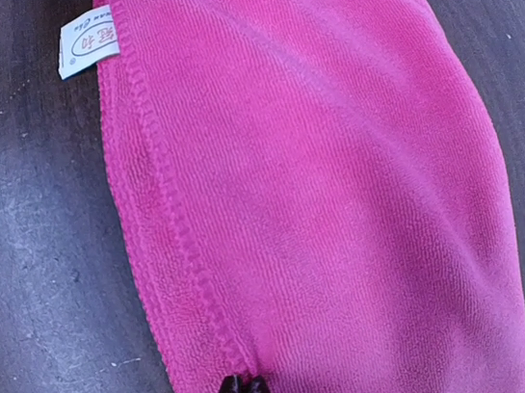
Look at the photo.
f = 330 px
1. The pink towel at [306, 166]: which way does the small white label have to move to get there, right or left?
Right.
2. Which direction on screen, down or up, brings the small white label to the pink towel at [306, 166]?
Down.
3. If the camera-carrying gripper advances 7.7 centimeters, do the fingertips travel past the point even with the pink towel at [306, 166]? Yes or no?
Yes.
